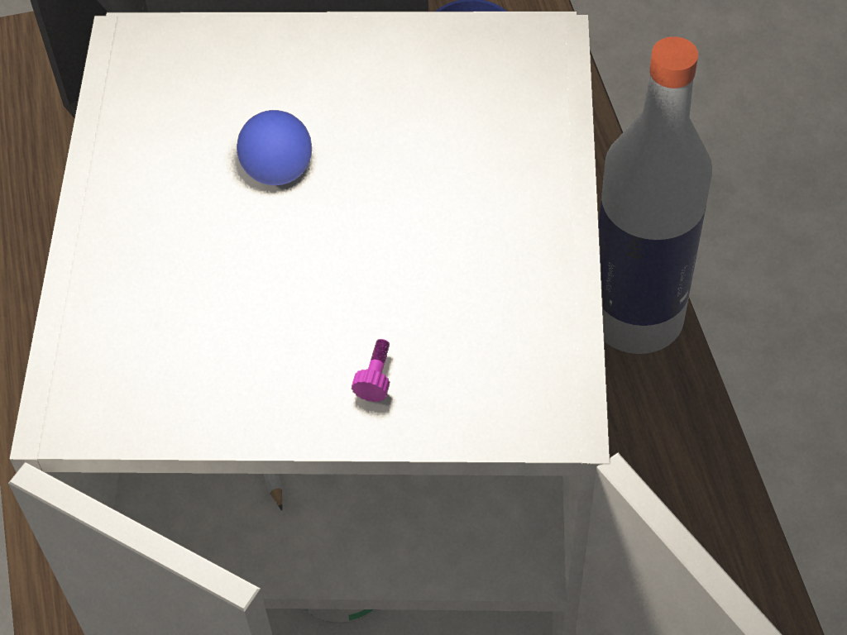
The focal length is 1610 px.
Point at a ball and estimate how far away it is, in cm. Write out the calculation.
Location: (274, 147)
Opposite edges: (236, 147), (311, 147)
Size in the image = 311 - 236 = 75 px
Physical size ≈ 4.2 cm
Distance = focal length × physical size / size in the image = 1610 × 4.2 / 75 = 90.2 cm
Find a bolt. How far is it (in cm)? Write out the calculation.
Location: (373, 376)
Opposite edges: (366, 399), (383, 339)
Size in the image = √((383 - 366)² + (399 - 339)²) = 62 px
Physical size ≈ 3.4 cm
Distance = focal length × physical size / size in the image = 1610 × 3.4 / 62 = 88.3 cm
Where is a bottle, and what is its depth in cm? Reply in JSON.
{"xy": [653, 209], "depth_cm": 112.0}
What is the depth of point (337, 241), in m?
0.90
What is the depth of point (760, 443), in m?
2.24
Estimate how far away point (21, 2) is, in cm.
276.9
